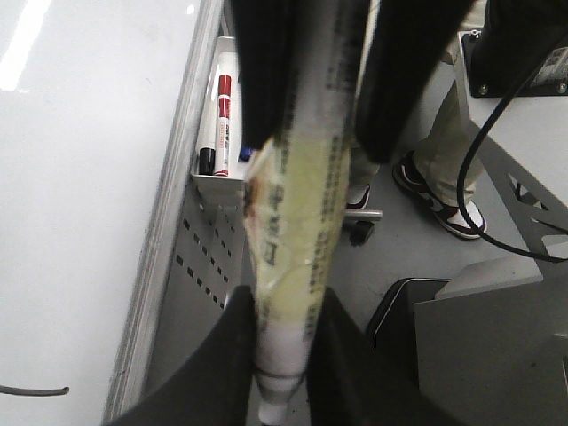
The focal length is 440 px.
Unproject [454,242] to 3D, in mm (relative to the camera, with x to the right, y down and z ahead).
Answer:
(440, 123, 1137)

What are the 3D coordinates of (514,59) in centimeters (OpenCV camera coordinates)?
(20.4, -12.0, 39.2)

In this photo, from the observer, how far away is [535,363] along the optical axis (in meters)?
0.510

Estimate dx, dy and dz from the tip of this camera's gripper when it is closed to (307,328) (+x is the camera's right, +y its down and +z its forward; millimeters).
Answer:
(5, -3, -19)

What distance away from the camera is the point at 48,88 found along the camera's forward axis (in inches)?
9.71

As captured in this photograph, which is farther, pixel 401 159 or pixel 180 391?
pixel 401 159

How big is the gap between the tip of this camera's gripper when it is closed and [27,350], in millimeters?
156

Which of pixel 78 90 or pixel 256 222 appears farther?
pixel 78 90

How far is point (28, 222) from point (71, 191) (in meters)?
0.028

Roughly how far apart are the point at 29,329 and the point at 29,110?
113mm

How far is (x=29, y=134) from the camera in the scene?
23.3 cm

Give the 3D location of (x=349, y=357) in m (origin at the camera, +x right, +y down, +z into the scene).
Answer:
(0.012, 0.029, 0.080)

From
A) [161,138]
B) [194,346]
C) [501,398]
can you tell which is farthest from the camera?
[501,398]

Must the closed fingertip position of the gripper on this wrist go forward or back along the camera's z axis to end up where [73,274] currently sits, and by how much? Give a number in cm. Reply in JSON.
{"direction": "forward", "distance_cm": 11.5}

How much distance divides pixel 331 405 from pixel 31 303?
0.189 metres

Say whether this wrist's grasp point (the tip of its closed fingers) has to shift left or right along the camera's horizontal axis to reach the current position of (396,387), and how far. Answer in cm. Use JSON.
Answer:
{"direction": "right", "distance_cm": 1.8}

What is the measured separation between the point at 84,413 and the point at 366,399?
20.3 cm

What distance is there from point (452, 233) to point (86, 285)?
1.061 metres

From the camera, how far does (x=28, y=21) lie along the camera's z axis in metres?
0.248

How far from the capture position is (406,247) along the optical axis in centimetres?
114.0

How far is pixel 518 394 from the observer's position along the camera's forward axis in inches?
20.89

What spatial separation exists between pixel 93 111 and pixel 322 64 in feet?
0.731

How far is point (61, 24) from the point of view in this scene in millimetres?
262

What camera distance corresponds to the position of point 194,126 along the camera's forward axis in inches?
12.41

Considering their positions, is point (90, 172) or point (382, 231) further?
point (382, 231)

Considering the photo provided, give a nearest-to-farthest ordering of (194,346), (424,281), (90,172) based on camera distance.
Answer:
(90,172) → (194,346) → (424,281)

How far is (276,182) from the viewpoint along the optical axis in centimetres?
8.7
